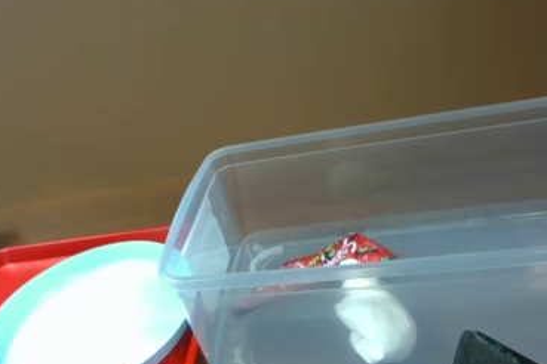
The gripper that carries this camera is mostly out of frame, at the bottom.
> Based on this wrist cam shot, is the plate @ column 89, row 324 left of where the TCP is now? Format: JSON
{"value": true}
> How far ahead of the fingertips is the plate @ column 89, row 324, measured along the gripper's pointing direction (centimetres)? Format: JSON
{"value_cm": 24.1}
